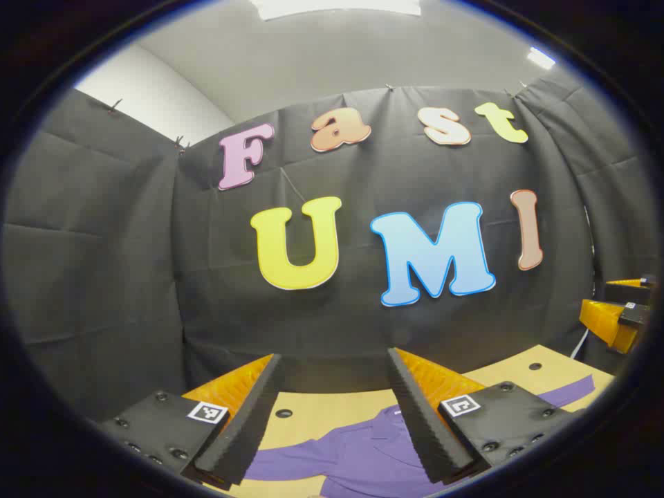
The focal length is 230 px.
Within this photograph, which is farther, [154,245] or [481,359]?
[154,245]

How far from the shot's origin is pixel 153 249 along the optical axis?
33.48 inches

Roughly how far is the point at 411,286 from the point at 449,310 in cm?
17.2

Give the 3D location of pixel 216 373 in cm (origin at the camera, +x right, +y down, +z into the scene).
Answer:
(-54.6, 67.2, 78.6)

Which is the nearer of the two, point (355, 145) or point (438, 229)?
point (438, 229)

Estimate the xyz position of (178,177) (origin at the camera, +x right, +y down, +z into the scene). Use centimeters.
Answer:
(-94.0, -50.6, 104.9)

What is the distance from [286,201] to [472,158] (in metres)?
0.790

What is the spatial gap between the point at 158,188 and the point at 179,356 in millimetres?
1040

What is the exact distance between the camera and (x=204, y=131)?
2.075 metres

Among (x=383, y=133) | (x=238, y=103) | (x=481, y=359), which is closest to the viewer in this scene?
(x=481, y=359)

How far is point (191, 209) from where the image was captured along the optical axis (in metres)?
0.971

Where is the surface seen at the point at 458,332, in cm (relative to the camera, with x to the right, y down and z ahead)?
(43.4, 32.1, 61.8)

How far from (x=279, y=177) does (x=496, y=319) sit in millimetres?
1053

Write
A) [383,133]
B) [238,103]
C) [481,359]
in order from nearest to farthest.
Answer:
[481,359], [383,133], [238,103]

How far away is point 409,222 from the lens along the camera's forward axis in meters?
0.696

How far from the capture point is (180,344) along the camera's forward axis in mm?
816

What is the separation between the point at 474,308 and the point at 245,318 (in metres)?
0.854

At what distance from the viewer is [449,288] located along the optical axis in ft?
2.122

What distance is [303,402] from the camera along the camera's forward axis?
61.0 cm

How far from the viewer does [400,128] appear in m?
0.772

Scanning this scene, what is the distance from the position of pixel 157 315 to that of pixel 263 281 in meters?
0.605

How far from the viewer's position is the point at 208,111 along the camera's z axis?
2148mm
